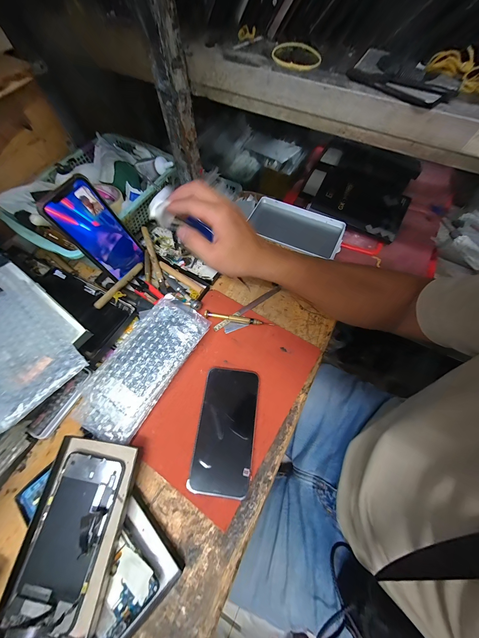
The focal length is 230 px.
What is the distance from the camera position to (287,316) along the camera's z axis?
373 mm

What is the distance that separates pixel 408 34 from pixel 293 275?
24.5 centimetres

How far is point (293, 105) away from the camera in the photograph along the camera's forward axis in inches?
9.79

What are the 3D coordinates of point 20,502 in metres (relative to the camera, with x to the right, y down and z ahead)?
(-0.251, 0.211, 0.268)

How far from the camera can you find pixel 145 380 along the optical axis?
0.303 m

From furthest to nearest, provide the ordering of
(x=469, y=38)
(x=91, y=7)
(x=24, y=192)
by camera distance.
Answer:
(x=24, y=192)
(x=91, y=7)
(x=469, y=38)

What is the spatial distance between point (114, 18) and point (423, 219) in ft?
1.866

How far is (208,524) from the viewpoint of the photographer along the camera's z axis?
0.267m

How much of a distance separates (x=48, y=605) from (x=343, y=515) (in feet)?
1.184

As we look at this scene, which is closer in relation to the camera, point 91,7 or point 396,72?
point 396,72

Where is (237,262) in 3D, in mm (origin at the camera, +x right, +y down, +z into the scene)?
(-2, -70, 289)

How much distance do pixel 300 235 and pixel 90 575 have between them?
58.3cm

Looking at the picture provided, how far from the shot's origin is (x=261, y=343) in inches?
13.67

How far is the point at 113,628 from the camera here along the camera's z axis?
22.2cm

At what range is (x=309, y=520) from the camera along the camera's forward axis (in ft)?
1.281

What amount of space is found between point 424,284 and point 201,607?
0.454 metres

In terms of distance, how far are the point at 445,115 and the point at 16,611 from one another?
599mm

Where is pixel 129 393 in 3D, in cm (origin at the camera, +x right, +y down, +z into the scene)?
(-14.2, 9.6, 30.0)

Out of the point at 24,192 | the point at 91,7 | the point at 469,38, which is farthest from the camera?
the point at 24,192

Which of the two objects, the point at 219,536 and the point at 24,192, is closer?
the point at 219,536

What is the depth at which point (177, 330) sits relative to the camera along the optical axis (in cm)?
32.9

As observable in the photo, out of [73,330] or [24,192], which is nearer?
[73,330]

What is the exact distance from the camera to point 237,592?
37.0 centimetres
